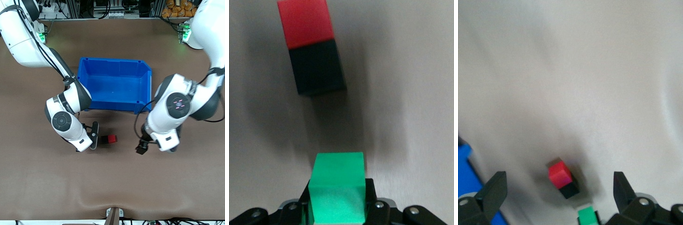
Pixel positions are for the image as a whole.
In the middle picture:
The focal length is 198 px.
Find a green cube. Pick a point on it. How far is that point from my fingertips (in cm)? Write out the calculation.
Where the fingertips would meet: at (341, 189), depth ≈ 16.4 cm
Green cube: at (338, 194), depth ≈ 12.4 cm
Forward = object depth - fingertip depth = 12.4 - 16.4 = -4.0 cm
Right of the fingertips ≈ 0.1 cm
Down from the fingertips ≈ -1.1 cm
Distance = √(forward² + right² + down²) = √((-4.0)² + 0.1² + (-1.1)²) = 4.1 cm
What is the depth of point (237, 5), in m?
0.171
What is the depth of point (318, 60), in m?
0.133
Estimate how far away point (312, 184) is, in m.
0.124
